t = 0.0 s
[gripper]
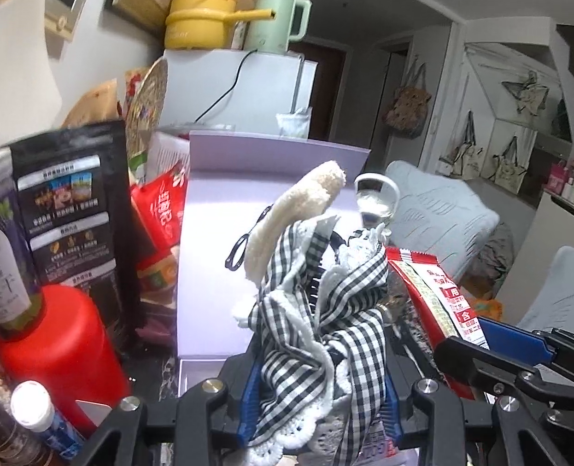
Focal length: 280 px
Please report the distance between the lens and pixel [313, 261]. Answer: 9 centimetres
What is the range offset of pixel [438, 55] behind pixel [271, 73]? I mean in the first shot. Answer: 74 centimetres
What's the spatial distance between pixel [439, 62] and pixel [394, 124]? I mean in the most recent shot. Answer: 67 centimetres
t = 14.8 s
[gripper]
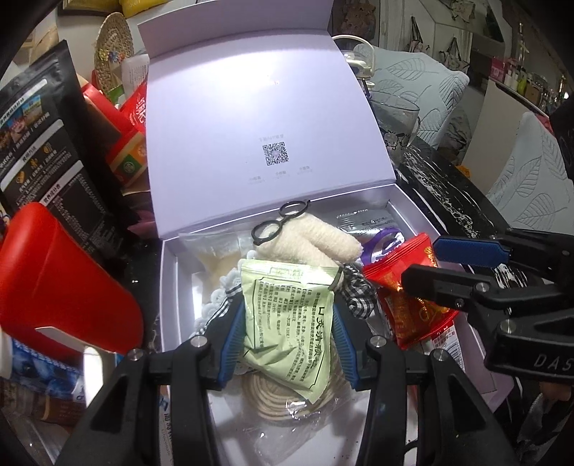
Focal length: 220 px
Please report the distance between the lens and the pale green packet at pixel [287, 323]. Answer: 11 centimetres
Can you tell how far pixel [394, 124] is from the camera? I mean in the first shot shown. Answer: 209 centimetres
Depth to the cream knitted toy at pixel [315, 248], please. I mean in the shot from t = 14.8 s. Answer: 13 centimetres
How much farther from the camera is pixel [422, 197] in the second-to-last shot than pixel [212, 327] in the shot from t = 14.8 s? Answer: 64 centimetres
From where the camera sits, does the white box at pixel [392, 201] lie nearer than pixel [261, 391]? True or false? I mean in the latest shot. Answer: False
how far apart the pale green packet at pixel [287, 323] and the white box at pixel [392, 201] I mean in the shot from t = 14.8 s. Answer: 16 centimetres
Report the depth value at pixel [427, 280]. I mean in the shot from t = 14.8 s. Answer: 9 centimetres
